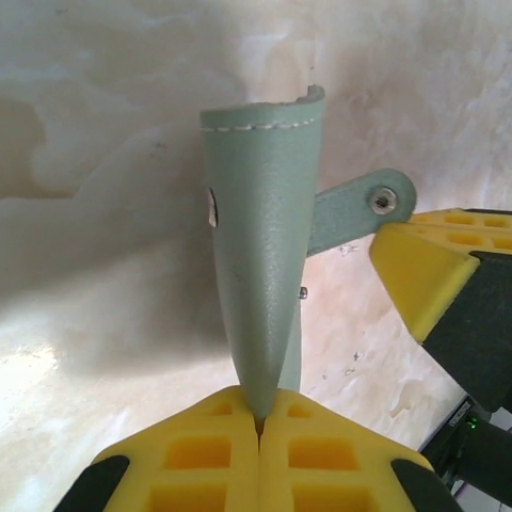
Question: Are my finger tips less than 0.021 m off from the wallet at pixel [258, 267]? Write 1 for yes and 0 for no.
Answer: 0

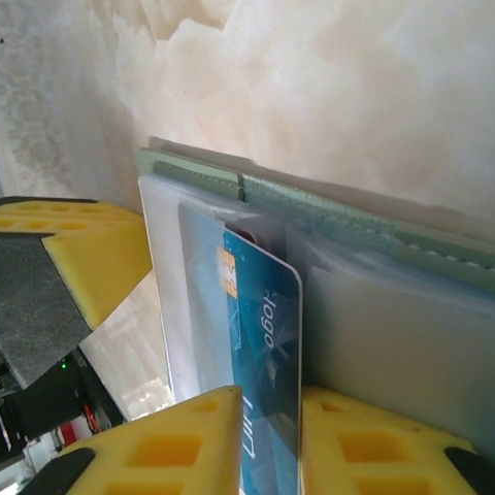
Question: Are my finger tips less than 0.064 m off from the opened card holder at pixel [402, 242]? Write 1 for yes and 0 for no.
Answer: 1

